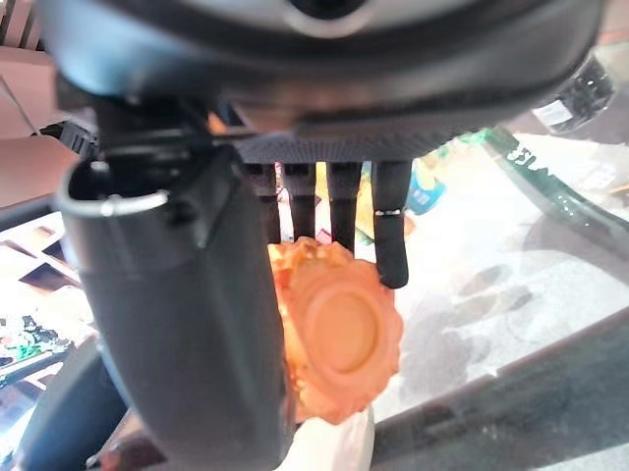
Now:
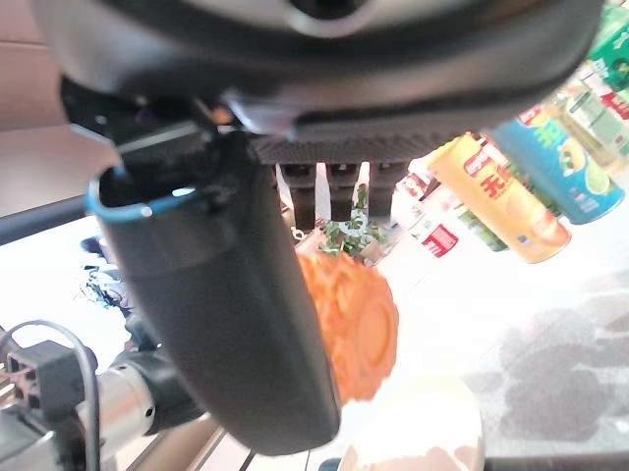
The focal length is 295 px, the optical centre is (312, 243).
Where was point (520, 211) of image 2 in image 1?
hidden
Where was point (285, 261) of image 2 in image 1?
moved
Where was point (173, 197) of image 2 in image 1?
moved
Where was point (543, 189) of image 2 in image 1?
hidden
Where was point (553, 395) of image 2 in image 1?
[432, 358]
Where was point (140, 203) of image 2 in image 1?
moved
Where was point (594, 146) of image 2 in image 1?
hidden
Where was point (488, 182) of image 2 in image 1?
hidden
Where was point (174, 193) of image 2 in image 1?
moved
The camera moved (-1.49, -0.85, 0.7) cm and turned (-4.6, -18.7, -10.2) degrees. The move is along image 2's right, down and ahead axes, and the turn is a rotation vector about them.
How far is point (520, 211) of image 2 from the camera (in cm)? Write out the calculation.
In image 1: hidden, so can't triangulate
Depth by eye: about 33.8 cm
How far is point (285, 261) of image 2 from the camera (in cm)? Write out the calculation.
In image 1: it moved, so can't triangulate
Depth by eye: about 7.5 cm
